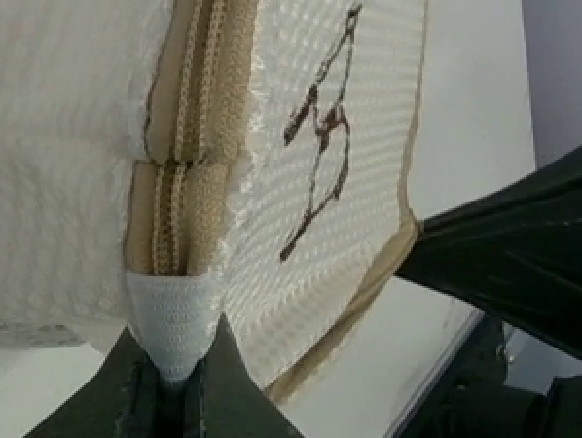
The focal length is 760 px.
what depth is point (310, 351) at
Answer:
19.7 centimeters
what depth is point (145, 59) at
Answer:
10.1 centimeters
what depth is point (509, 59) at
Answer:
65.3 centimeters
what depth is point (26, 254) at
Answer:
12.9 centimeters
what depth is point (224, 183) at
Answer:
10.2 centimeters
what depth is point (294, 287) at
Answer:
17.6 centimeters
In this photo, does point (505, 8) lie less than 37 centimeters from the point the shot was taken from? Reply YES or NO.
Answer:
NO
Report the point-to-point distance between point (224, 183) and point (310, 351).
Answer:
10.4 centimeters
